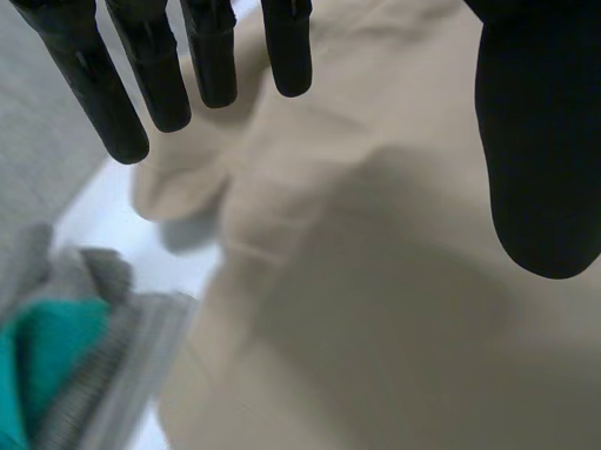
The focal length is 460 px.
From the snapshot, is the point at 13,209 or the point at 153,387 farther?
the point at 13,209

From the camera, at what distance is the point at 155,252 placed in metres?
0.367

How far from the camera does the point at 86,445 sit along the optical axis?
0.252 meters

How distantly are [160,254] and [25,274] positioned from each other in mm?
188

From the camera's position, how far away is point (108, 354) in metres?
0.275

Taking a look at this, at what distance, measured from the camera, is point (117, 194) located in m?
0.519

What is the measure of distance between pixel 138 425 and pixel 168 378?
0.030 m

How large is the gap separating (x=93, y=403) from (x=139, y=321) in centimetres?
5.3

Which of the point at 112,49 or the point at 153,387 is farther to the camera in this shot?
the point at 112,49

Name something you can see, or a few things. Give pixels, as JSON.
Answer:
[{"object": "tan cloth", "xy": [408, 331]}]

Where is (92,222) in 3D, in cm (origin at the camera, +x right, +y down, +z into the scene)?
(-23.7, -0.3, 51.8)

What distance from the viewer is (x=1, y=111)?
0.568 meters

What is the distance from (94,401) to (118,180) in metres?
0.342

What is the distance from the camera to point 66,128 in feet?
2.023

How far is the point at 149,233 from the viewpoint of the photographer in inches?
15.61

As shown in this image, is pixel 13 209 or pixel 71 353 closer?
pixel 71 353

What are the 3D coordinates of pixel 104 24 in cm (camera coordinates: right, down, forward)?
(-26.8, -27.4, 62.2)

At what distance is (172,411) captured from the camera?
241mm
